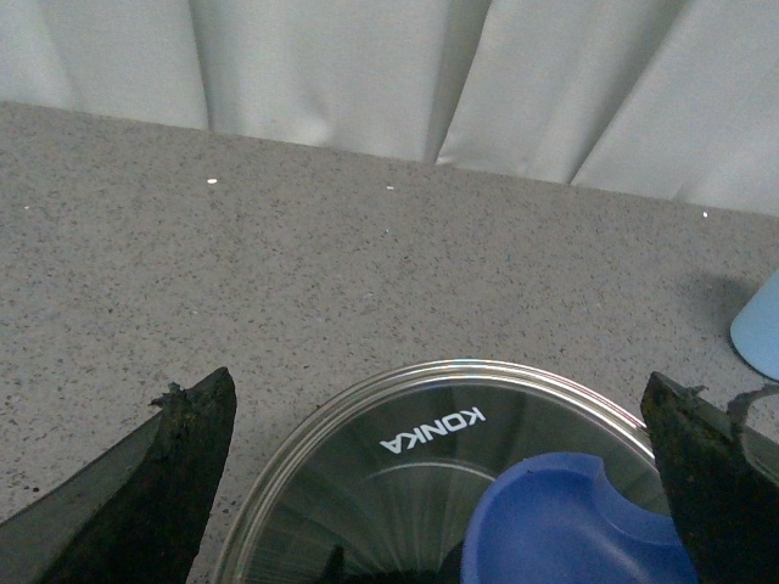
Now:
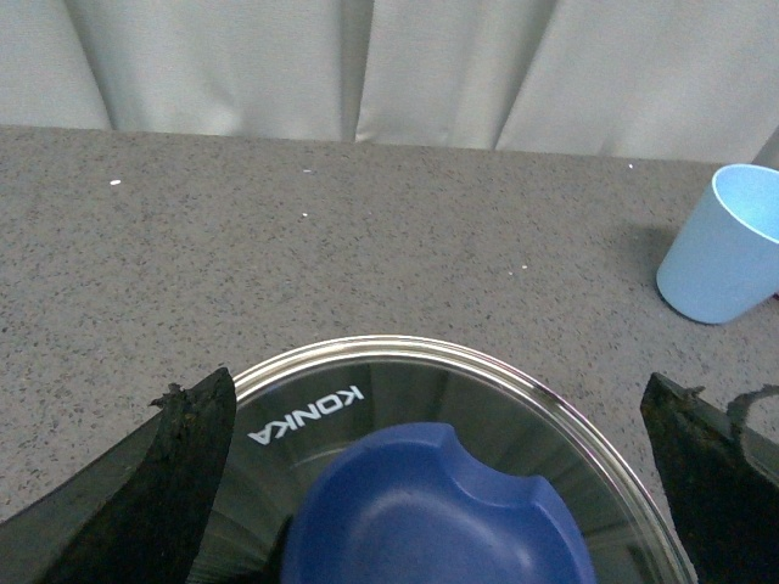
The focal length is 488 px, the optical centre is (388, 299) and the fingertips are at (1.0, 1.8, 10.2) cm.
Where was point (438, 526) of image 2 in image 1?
[588, 553]
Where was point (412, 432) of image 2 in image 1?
[566, 460]
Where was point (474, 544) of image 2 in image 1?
[620, 574]
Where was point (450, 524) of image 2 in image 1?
[599, 553]
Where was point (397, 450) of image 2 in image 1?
[552, 477]
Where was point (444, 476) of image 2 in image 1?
[593, 507]
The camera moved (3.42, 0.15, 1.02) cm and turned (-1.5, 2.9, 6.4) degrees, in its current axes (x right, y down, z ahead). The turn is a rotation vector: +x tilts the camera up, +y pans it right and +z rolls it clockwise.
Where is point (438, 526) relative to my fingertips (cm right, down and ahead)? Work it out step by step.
Same point in image 1: (588, 553)
Lens distortion: small
With the camera's turn undone = (588, 553) rotated by (1.5, -2.9, -6.4) degrees = (583, 510)
Disparity in x = 583 − 438 = 145 px
Pixels from centre = 583 − 388 = 195 px
Depth = (focal length × move right − pixels from centre × move ahead) / disparity = (488 × 3.42 − 195 × 1.02) / 145 = (1668.96 − 198.9) / 145 = 1470.06 / 145 = 10.1 cm
Right of the camera = (x − centre x) × depth / focal length = (438 − 388) × 10.1 / 488 = 1.0 cm
Down from the camera = (y − centre y) × depth / focal length = (526 − 299) × 10.1 / 488 = 4.7 cm
From the fingertips = (right, down, depth) − fingertips = (1.0, 4.7, 10.1) − (1.0, 1.8, 10.2) = (0.0, 2.9, -0.1) cm
Would closing now pinch that exact spot? no
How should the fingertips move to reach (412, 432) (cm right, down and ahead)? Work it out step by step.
Same point in image 1: (566, 460)
Lens distortion: small
With the camera's turn undone = (566, 460) rotated by (1.5, -2.9, -6.4) degrees = (553, 424)
Disparity in x = 553 − 412 = 141 px
Pixels from centre = 553 − 388 = 165 px
Depth = (focal length × move right − pixels from centre × move ahead) / disparity = (488 × 3.42 − 165 × 1.02) / 141 = (1668.96 − 168.3) / 141 = 1500.66 / 141 = 10.6 cm
Right of the camera = (x − centre x) × depth / focal length = (412 − 388) × 10.6 / 488 = 0.5 cm
Down from the camera = (y − centre y) × depth / focal length = (432 − 299) × 10.6 / 488 = 2.9 cm
From the fingertips = (right, down, depth) − fingertips = (0.5, 2.9, 10.6) − (1.0, 1.8, 10.2) = (-0.5, 1.1, 0.4) cm
Would closing now pinch that exact spot? maybe
